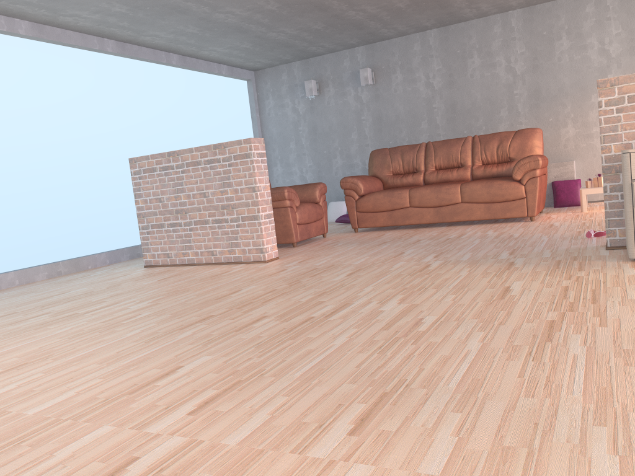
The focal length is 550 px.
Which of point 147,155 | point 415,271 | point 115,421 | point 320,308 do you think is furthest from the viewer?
point 147,155

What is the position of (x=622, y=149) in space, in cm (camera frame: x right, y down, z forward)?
(186, -54, 336)

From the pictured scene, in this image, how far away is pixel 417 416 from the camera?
1.42 metres

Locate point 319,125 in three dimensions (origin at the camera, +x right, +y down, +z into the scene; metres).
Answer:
(0.03, -1.69, 8.28)

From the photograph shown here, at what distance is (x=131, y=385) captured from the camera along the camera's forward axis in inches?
75.5

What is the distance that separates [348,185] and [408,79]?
2.23 metres

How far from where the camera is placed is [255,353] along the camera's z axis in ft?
6.99

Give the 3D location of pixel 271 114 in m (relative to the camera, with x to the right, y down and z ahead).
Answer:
(-0.72, -1.93, 8.63)

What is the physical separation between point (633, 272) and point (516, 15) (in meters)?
5.10

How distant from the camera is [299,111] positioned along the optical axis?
841 centimetres

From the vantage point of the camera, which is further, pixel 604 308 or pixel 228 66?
pixel 228 66

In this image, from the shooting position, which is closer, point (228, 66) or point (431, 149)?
point (431, 149)

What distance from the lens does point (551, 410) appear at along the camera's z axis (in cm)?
137

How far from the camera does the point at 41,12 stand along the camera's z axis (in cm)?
507

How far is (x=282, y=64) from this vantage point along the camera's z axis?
8.43m

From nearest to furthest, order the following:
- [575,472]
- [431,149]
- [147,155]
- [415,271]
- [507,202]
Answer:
[575,472] → [415,271] → [147,155] → [507,202] → [431,149]

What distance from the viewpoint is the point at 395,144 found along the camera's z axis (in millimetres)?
7789

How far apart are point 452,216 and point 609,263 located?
9.17 feet

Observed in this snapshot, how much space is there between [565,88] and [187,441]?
668cm

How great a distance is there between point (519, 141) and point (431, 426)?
5.34 meters

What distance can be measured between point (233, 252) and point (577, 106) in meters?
4.64

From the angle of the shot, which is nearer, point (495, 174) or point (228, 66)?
point (495, 174)

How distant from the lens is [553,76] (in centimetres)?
675
